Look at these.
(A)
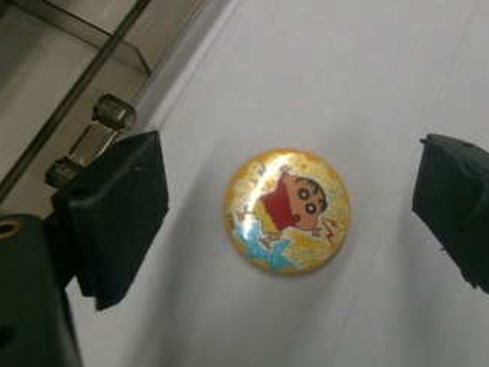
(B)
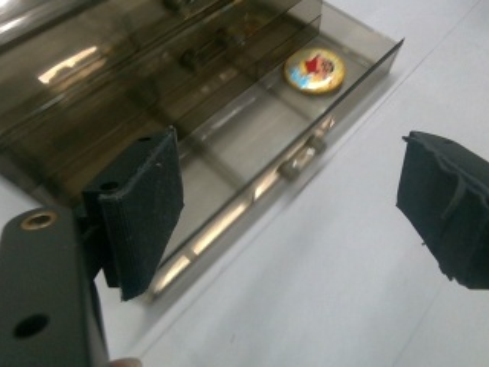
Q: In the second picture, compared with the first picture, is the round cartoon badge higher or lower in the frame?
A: higher
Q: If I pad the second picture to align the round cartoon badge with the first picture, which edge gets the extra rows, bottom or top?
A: top
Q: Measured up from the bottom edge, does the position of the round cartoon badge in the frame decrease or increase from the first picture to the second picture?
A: increase
